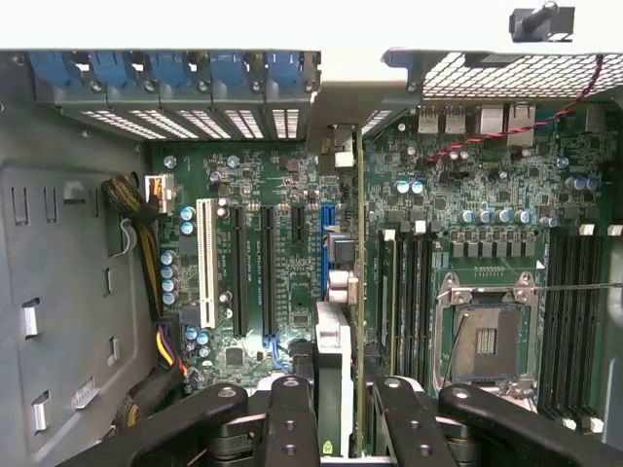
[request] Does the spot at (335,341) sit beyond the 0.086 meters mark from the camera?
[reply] yes
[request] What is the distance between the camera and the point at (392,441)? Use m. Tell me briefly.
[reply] Looks like 0.078 meters.
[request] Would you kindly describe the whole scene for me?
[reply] The view looks down into an open metal computer case with a green circuit board inside. The board carries expansion slots, memory slots and a processor socket, with bundled cables running along the left side. Black gripper fingers reach in from the bottom around an upright circuit card near the middle.
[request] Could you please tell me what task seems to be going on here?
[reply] A robotic gripper seems to be inserting or removing an expansion card in a desktop computer.
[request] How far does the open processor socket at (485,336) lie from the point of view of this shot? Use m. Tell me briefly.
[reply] 0.277 meters, roughly.
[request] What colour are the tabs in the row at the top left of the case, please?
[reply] The tabs are blue.
